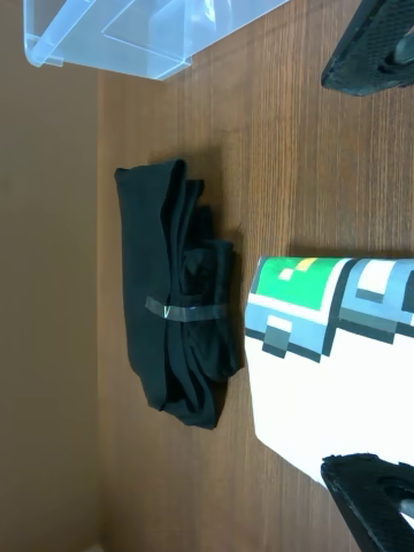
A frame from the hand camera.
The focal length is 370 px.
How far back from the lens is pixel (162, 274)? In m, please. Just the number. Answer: 0.346
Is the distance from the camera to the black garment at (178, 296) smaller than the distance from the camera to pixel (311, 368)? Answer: No
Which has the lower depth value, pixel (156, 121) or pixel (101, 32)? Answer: pixel (101, 32)
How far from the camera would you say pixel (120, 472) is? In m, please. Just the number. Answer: 0.562
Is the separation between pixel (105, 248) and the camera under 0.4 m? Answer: No
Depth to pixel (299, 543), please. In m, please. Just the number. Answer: 0.295
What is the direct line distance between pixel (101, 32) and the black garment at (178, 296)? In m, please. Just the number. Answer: 0.225
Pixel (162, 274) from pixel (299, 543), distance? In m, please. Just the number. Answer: 0.247
